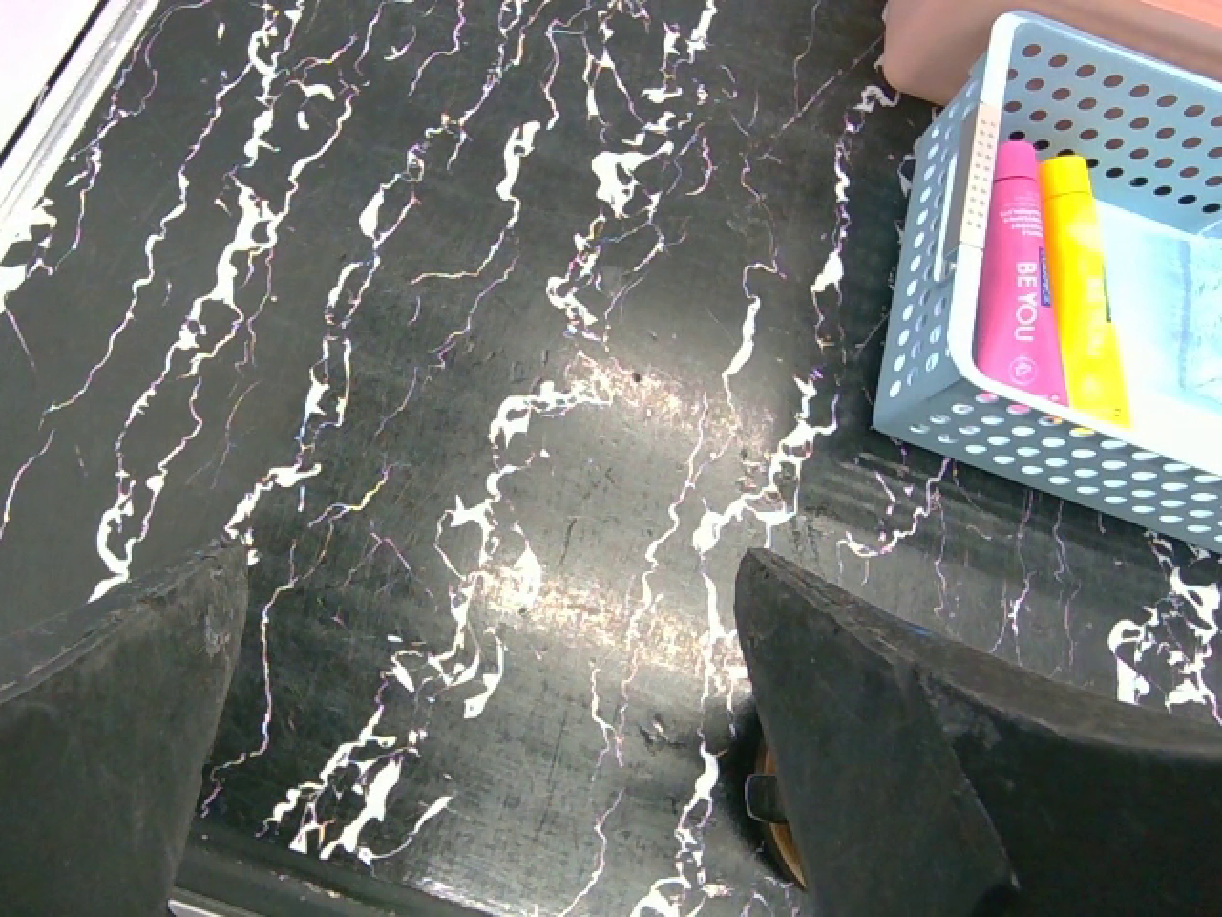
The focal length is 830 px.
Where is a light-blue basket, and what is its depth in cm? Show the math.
Pixel: (1203, 153)
Endpoints: (1073, 499), (1218, 84)
Apparent span = sqrt((1218 - 1073)^2 + (499 - 84)^2) = 440 px
True span ≈ 21.6 cm
Distance from the camera = focal length * true span / apparent span = 830 * 21.6 / 440 = 40.7 cm
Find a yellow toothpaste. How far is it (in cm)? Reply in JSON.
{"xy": [1096, 392], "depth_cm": 42.3}
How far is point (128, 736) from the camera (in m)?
0.103
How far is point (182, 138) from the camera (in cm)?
41.0
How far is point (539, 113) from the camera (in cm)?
44.3
